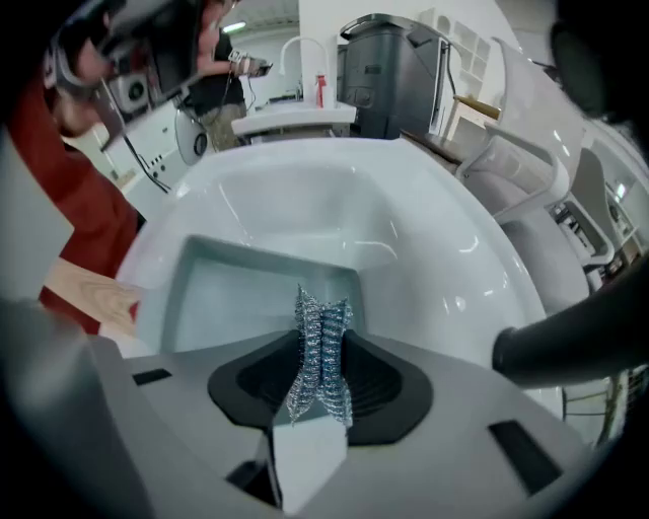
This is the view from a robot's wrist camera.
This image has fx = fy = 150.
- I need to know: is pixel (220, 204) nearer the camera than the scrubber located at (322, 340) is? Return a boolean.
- False
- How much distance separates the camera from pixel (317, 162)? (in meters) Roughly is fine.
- Around 0.19 meters.
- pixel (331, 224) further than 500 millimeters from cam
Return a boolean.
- False
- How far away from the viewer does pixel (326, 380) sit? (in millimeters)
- Around 90 millimeters.
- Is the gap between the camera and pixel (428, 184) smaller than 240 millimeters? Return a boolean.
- True
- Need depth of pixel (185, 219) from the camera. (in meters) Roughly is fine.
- Around 0.14 meters.
